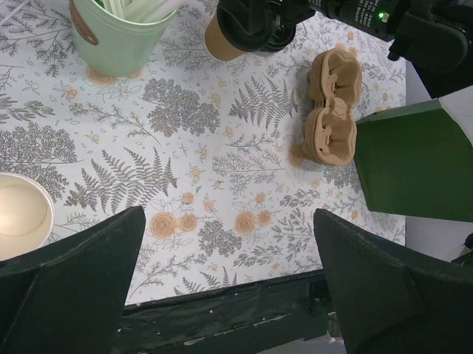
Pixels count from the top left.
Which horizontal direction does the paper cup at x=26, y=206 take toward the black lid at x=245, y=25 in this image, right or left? Right
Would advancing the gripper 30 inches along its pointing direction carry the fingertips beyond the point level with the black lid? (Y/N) Y
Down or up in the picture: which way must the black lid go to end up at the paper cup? Down
